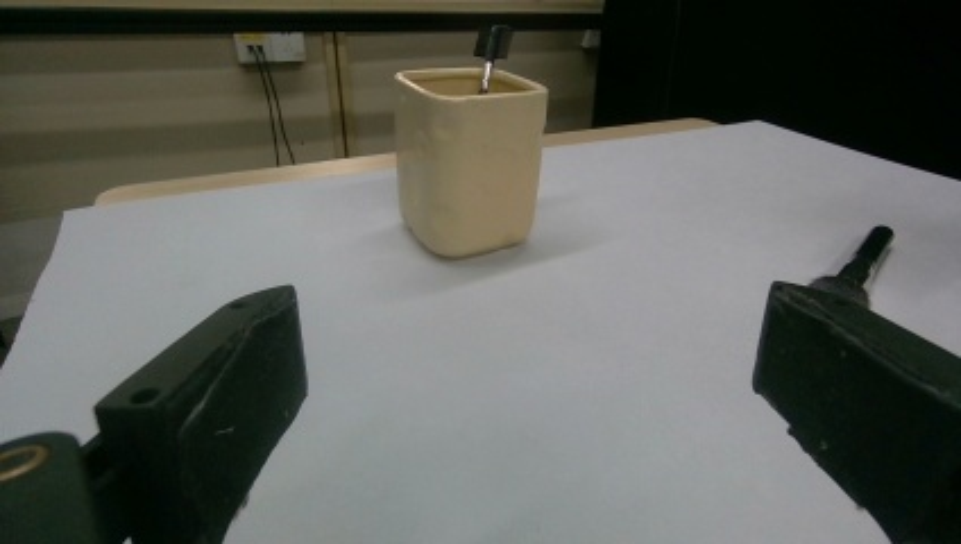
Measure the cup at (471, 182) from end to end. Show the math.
True span: about 13.4 cm
Edge pixels: (471, 69), (471, 255)
Span in the image = 255 - 69 = 186 px
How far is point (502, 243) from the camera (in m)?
0.341
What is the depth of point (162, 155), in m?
1.273
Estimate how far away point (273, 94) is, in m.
1.342
